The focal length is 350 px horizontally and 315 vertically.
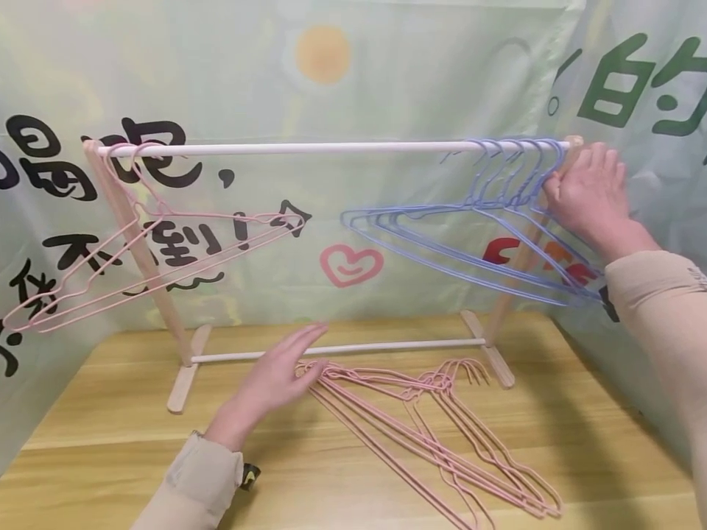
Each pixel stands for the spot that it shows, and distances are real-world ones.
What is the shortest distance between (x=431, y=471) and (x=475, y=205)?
432 mm

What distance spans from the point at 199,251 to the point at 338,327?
0.379 metres

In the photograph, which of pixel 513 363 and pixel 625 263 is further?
pixel 513 363

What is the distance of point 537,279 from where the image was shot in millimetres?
553

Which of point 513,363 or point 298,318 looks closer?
point 513,363

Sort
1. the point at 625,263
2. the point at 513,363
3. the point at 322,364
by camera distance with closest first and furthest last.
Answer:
the point at 625,263 → the point at 322,364 → the point at 513,363

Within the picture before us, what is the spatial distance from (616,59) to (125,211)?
0.691 m

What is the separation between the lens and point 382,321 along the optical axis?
2.670 feet

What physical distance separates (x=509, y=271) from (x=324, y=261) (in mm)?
329

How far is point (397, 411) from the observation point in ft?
1.944

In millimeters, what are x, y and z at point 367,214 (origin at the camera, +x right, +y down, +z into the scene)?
(25, -99, 609)

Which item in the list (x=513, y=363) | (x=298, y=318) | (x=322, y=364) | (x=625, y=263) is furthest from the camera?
(x=298, y=318)

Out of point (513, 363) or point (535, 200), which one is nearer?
point (535, 200)

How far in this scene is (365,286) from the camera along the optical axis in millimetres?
727

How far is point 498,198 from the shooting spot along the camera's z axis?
1.607 feet

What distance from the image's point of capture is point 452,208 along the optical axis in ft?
1.715

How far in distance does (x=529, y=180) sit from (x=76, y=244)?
2.401ft

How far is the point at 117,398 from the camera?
60.7 cm

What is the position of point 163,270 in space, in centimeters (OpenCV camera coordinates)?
(-34.5, 1.0, 61.9)

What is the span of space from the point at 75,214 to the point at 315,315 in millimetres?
497

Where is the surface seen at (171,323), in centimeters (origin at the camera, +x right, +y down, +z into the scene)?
(-30.8, 11.0, 57.9)

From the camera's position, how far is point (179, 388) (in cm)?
62.4

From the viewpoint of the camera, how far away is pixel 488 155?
1.472ft
